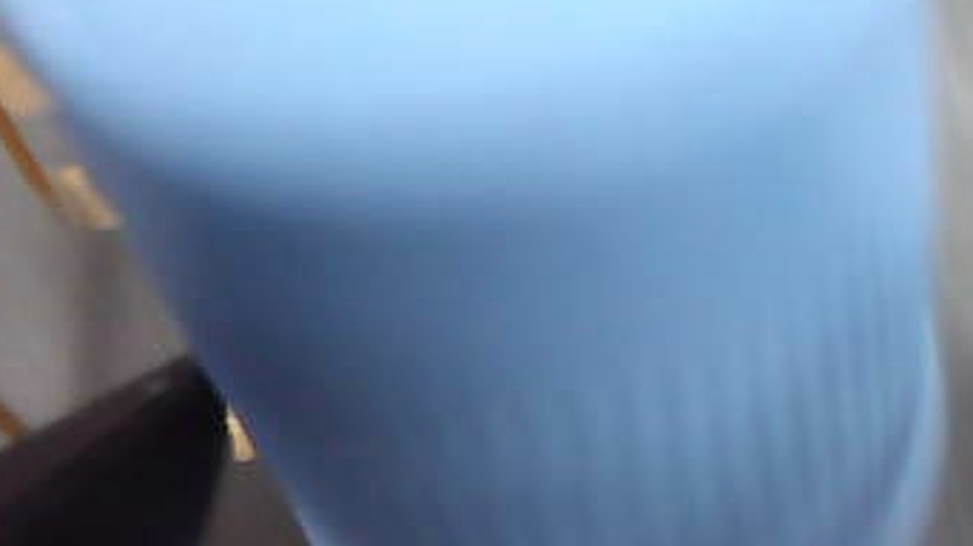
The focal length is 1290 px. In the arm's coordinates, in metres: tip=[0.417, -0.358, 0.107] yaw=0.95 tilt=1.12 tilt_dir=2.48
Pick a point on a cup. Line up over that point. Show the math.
Cup: at (504, 89)
Spot straight below the gripper: (663, 379)
Error right in the image ≈ -0.014 m
Error up in the image ≈ -0.017 m, ignoring height (the point only appears above the landing spot because of the viewpoint)
Image right, in the arm's axes = (cos(yaw), sin(yaw)) = (cos(0.95), sin(0.95)) = (0.582, 0.813)
Image up, in the arm's axes = (-sin(yaw), cos(yaw)) = (-0.813, 0.582)
Move = error right × image right + error up × image up = -0.014 × (0.582, 0.813) + (-0.017) × (-0.813, 0.582) = (0.006, -0.021) m
New position = tip + move = (0.417, -0.358) + (0.006, -0.021) = (0.423, -0.379) m
Distance to move = √(0.006² + (-0.021)²) = 0.022 m
Lined up to begin with (within 0.02 m)? 0.022 ≥ 0.02, so no
